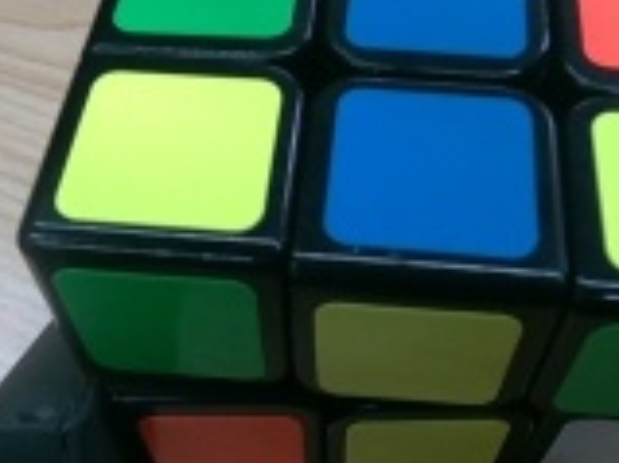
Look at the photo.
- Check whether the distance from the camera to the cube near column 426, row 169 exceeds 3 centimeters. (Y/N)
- Y
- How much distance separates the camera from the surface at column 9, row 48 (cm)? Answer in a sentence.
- The camera is 16.0 centimeters from the surface at column 9, row 48.
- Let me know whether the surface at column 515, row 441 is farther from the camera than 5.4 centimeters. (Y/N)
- Y
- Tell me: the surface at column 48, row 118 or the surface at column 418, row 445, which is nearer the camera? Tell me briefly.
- Looks like the surface at column 418, row 445.
